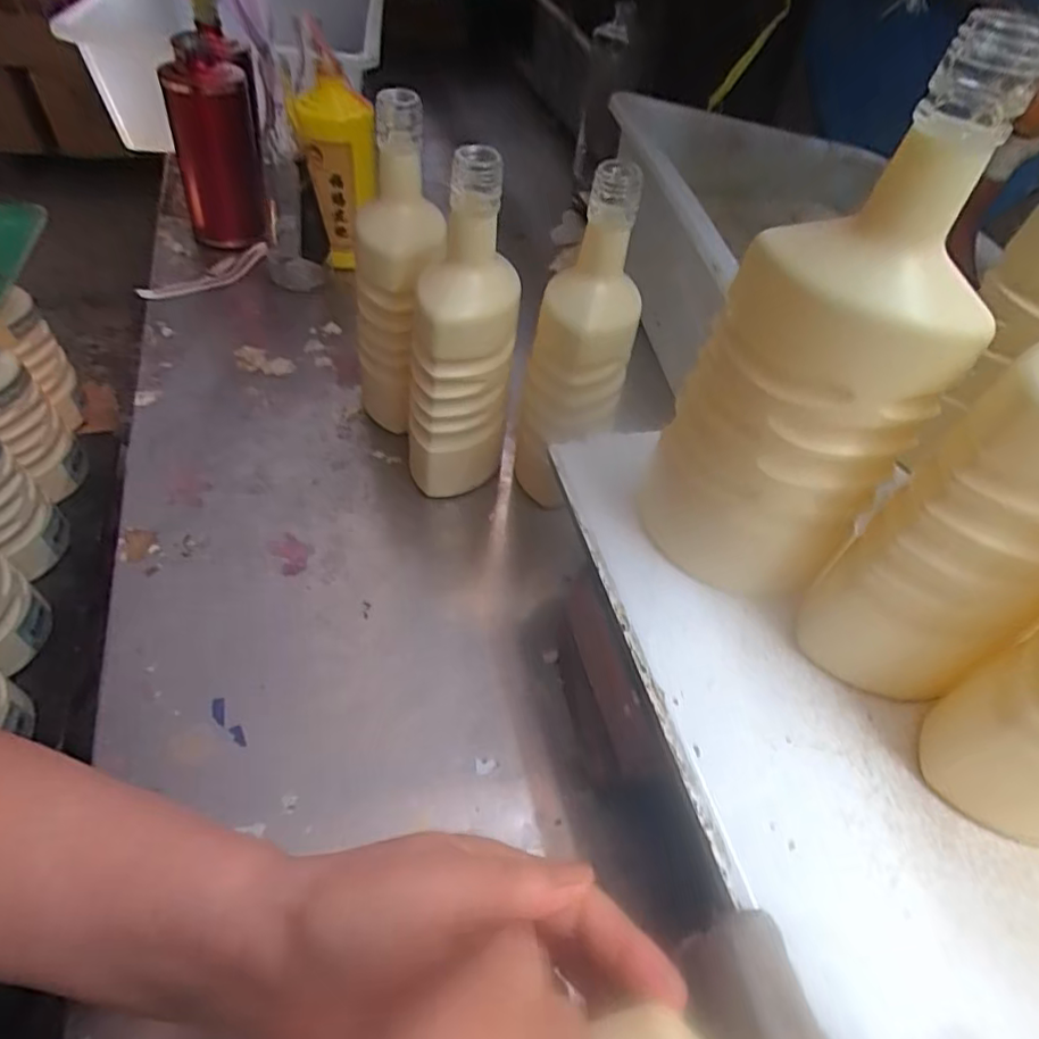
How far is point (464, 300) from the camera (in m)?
0.432
